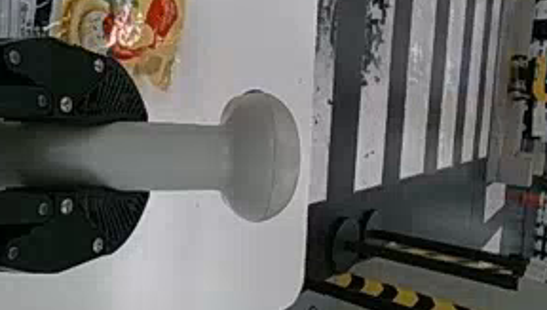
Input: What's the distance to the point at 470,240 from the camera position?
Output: 211.8 inches or so.
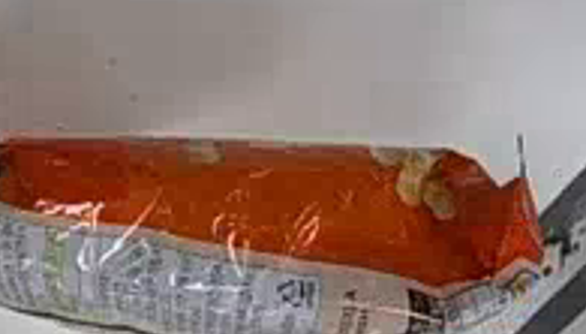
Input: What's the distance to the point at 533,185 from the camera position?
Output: 21.5 inches or so.
